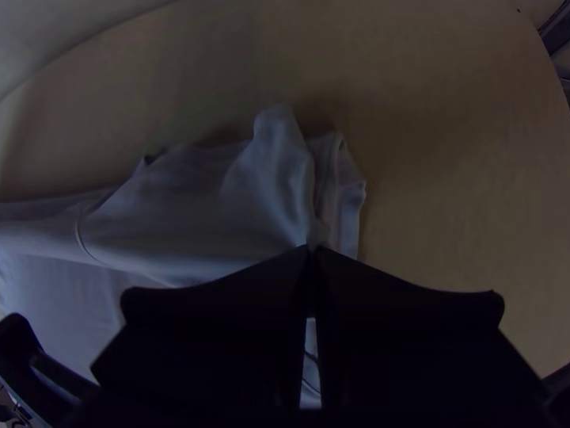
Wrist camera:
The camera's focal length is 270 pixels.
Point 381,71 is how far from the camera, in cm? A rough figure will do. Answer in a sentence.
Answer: The distance from the camera to point 381,71 is 20 cm.
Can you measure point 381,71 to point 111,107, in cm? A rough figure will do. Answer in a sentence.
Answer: A string stretched from point 381,71 to point 111,107 would measure 27 cm.
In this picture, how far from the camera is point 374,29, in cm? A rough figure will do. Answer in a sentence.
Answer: Point 374,29 is at a depth of 20 cm.
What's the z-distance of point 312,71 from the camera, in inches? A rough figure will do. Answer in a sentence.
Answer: The range from the camera to point 312,71 is 8 in.
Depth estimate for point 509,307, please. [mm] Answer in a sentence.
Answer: Point 509,307 has a depth from the camera of 181 mm.
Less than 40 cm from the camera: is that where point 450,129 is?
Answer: yes
